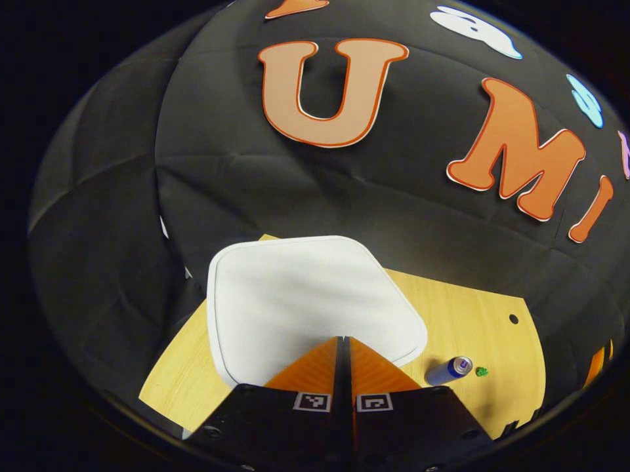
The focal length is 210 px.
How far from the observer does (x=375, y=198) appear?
0.48 metres

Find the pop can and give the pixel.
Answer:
(449,371)

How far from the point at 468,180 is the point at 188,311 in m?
1.13

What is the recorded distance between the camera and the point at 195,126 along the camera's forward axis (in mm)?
441

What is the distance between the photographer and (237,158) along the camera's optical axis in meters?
0.50

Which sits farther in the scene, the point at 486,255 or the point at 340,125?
the point at 486,255

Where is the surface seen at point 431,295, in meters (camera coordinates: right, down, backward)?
(0.370, 0.218, -0.575)

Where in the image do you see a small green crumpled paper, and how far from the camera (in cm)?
[482,372], 31.3 cm

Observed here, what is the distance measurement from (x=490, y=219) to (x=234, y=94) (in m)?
0.74

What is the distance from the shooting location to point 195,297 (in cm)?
82.8

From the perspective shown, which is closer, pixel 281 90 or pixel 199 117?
pixel 281 90

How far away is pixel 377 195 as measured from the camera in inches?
18.64

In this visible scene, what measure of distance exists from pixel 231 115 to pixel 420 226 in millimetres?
584

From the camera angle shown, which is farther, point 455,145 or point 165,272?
point 165,272

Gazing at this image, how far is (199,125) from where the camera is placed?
0.44 m

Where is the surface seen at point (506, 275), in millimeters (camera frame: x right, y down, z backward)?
(664, 158, -497)

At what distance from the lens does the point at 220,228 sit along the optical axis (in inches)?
26.77

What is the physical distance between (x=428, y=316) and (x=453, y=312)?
0.10m

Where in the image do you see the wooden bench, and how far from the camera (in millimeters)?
[478,314], 487 millimeters

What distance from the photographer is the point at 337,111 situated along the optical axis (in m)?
0.36
